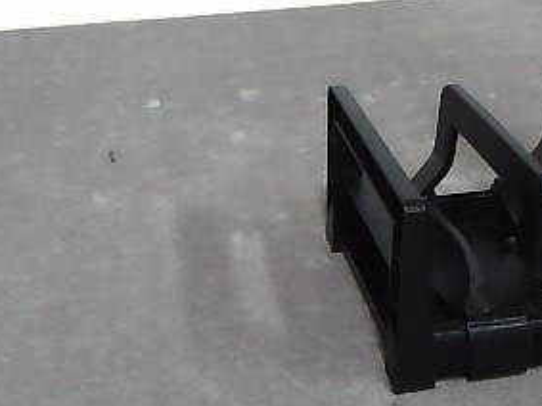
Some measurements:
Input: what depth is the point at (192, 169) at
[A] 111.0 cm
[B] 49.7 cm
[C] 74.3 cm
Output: B
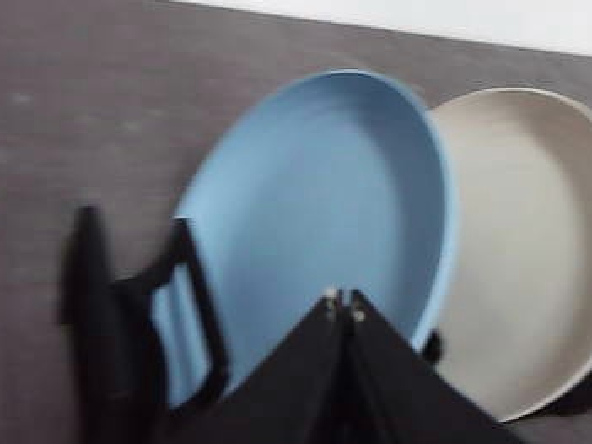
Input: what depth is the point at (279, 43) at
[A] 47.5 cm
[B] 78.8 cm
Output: B
